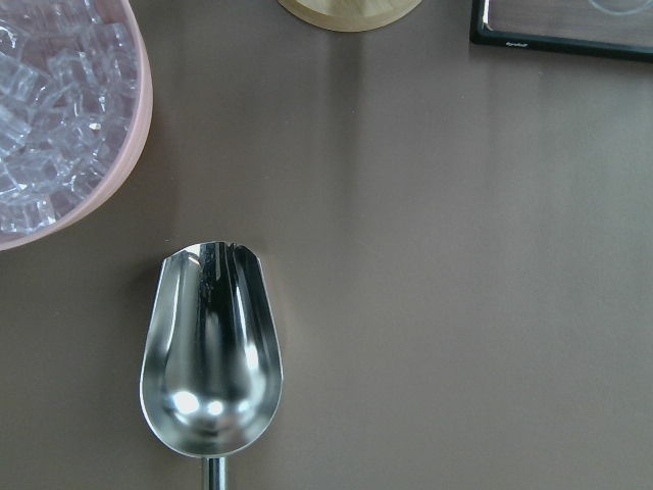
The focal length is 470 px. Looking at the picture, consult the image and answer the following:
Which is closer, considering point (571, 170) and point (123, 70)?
point (123, 70)

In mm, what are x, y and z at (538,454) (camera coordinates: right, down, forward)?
(167, 168, 373)

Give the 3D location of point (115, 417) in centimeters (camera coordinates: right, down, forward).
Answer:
(-16.2, 13.2, 36.0)

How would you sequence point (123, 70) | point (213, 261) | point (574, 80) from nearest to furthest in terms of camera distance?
point (123, 70), point (213, 261), point (574, 80)

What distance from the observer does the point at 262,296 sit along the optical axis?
1.125 feet

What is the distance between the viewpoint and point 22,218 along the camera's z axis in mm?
284

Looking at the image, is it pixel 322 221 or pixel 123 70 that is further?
pixel 322 221

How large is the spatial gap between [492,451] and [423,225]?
187 mm

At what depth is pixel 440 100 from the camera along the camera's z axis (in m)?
0.367

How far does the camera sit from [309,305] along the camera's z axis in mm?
365

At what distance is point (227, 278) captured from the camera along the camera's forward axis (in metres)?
0.346

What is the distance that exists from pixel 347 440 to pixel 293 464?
0.151ft

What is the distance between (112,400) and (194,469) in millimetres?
81

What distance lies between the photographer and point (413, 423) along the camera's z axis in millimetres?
369

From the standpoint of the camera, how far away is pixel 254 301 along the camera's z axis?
0.343 metres

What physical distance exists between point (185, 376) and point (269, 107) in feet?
0.680

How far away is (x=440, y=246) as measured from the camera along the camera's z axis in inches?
14.49

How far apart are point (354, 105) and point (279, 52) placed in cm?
7.0

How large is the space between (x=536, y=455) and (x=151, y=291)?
0.327m

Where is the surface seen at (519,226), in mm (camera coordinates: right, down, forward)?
(151, -14, 370)

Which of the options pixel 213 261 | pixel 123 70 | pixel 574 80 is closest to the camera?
pixel 123 70

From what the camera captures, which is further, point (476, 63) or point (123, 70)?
point (476, 63)

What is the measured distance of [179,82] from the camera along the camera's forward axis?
0.358m
